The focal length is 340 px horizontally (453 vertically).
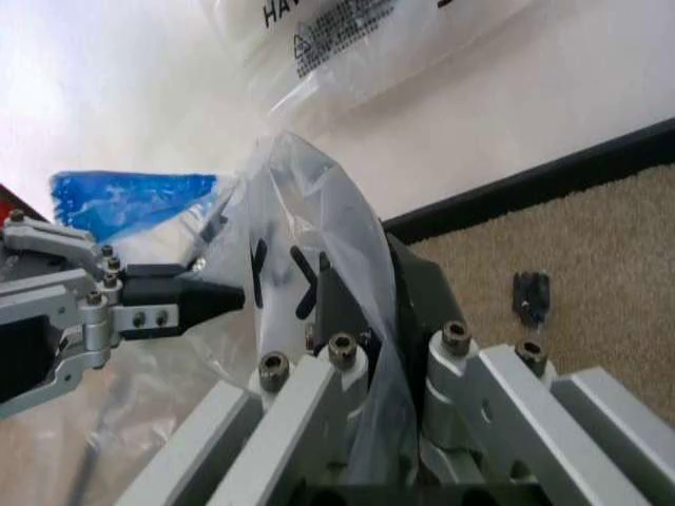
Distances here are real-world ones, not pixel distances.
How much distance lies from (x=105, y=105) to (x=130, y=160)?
0.268 ft

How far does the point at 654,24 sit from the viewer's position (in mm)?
330

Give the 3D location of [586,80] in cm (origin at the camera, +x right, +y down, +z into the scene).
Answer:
(27.7, -14.4, 37.2)

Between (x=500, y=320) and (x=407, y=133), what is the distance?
221 millimetres

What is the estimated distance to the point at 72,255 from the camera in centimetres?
17.1

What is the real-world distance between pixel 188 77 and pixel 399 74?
0.920ft

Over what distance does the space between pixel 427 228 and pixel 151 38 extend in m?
0.434

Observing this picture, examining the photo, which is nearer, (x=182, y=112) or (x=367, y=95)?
(x=367, y=95)

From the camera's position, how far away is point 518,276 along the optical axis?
1.470 ft

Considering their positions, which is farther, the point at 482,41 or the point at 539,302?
the point at 539,302

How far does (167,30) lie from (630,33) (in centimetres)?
51.0

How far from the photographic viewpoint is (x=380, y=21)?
0.345 meters

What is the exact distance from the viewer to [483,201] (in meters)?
0.493

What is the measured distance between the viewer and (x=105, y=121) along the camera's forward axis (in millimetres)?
530

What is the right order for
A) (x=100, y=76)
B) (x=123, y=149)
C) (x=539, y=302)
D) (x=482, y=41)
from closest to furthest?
(x=482, y=41)
(x=539, y=302)
(x=100, y=76)
(x=123, y=149)

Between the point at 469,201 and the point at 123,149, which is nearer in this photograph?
the point at 469,201

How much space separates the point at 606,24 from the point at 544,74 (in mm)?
58

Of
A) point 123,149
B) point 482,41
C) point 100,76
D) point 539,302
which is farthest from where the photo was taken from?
point 123,149

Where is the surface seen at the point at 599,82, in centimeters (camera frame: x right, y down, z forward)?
(29.0, -14.2, 37.1)

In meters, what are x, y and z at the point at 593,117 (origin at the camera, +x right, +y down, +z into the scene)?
(0.303, -0.121, 0.397)

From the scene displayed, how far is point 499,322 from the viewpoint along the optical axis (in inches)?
17.56

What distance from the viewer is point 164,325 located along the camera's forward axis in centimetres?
17.6

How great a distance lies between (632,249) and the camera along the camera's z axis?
15.65 inches
